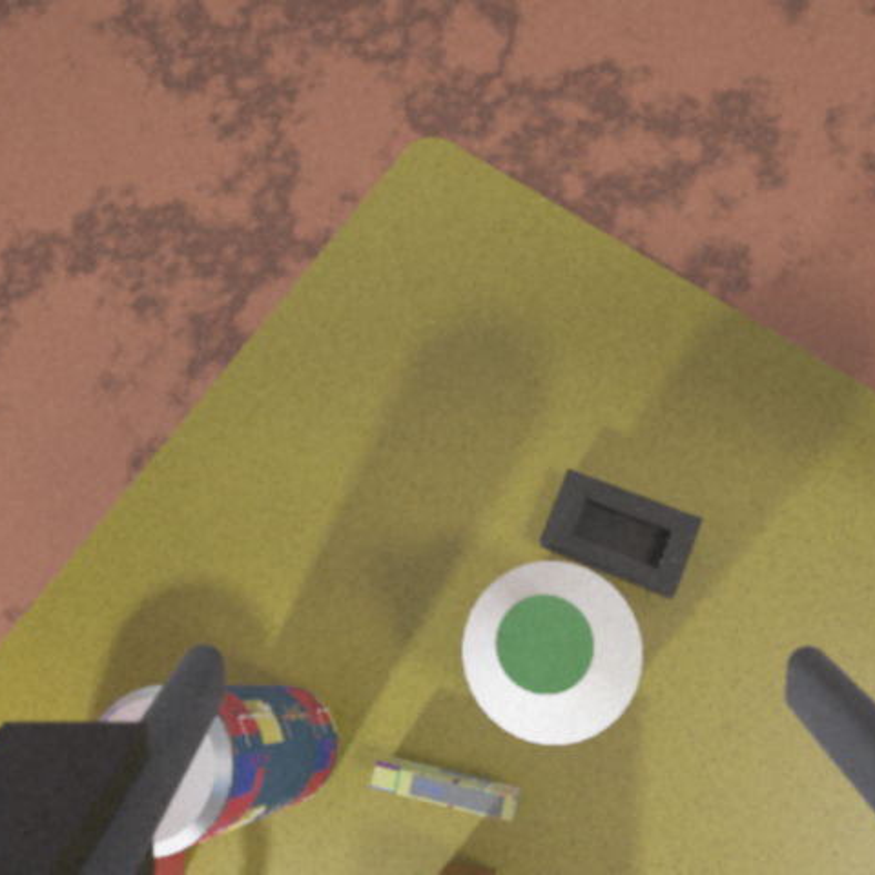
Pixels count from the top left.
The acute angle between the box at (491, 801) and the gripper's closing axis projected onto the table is 12 deg.
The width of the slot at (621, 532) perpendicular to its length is 1.8cm.
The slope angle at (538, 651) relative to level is 0 deg.
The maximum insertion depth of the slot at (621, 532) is 1.2cm.
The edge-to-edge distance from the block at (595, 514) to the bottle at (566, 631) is 1.3cm.
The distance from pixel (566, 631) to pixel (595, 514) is 15.0cm.
